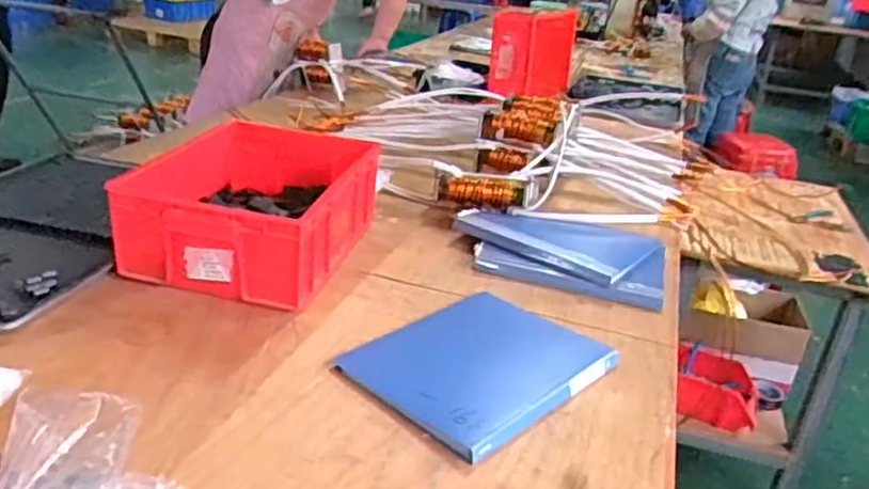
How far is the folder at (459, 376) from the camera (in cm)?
92.9
